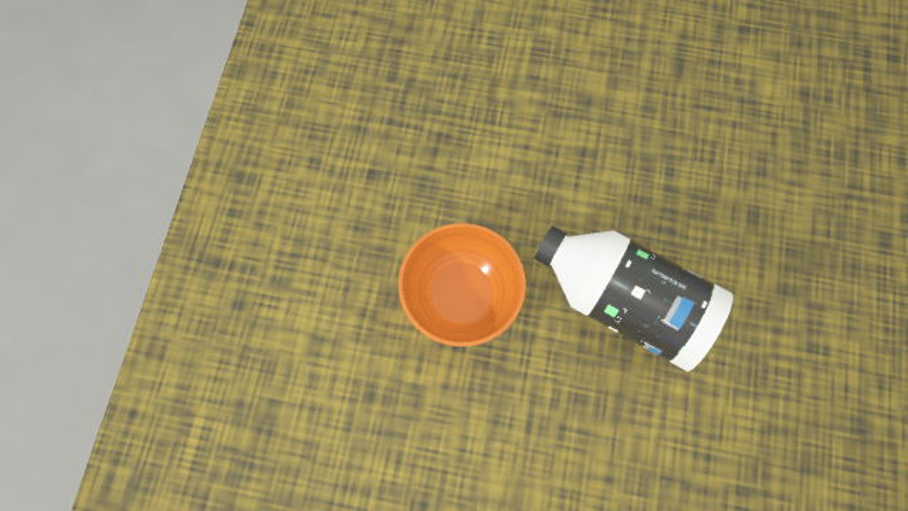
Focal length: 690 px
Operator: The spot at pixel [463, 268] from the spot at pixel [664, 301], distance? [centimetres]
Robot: 16.2
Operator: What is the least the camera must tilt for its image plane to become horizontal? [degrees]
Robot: 18
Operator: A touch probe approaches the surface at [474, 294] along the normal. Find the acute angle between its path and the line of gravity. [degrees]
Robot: 0
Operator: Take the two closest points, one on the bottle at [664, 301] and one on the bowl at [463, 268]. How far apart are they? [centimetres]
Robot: 1.1
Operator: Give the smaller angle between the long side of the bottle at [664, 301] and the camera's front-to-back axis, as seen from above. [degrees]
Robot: 58
